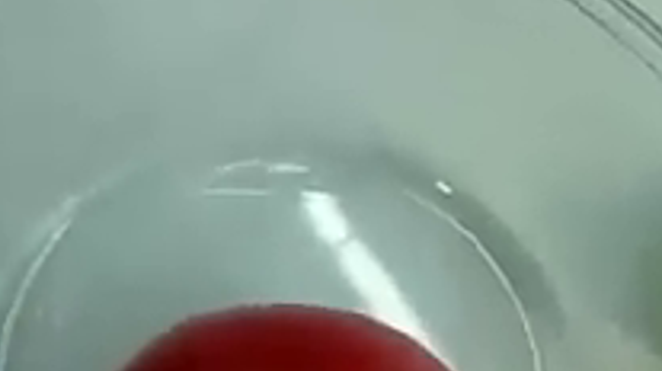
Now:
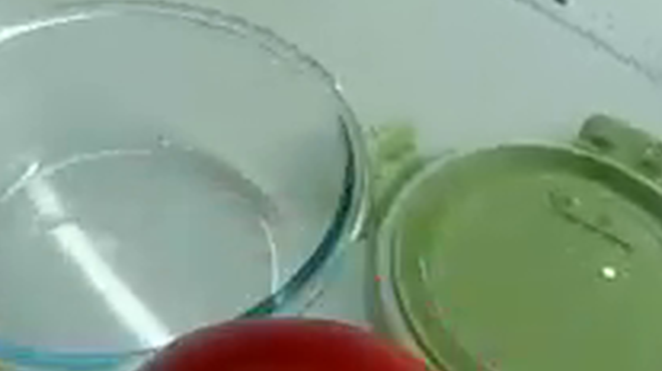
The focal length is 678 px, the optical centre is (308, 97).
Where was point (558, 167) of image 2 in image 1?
out of view
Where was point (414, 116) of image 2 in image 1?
out of view
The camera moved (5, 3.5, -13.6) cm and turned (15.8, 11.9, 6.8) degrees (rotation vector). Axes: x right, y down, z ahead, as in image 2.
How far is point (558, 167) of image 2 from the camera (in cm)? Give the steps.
Same point in image 1: out of view, so can't triangulate
Depth by eye: about 29.7 cm
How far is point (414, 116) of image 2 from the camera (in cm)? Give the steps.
Same point in image 1: out of view, so can't triangulate
Depth by eye: about 33.2 cm
